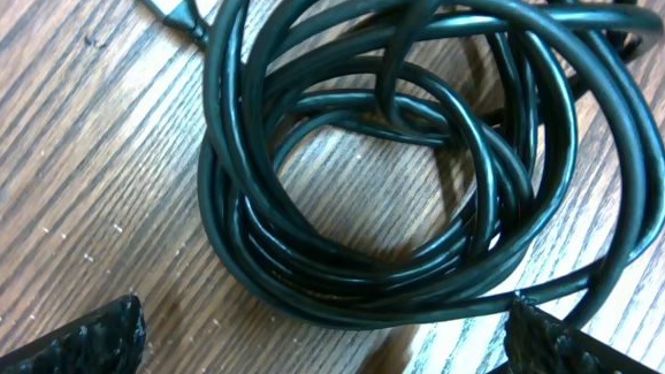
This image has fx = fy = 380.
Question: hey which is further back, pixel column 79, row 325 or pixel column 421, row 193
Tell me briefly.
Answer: Pixel column 421, row 193, I'd say.

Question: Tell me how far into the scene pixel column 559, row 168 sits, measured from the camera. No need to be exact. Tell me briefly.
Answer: Somewhere near 0.10 metres.

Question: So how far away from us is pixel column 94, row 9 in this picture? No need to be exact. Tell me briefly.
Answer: Approximately 0.11 metres.

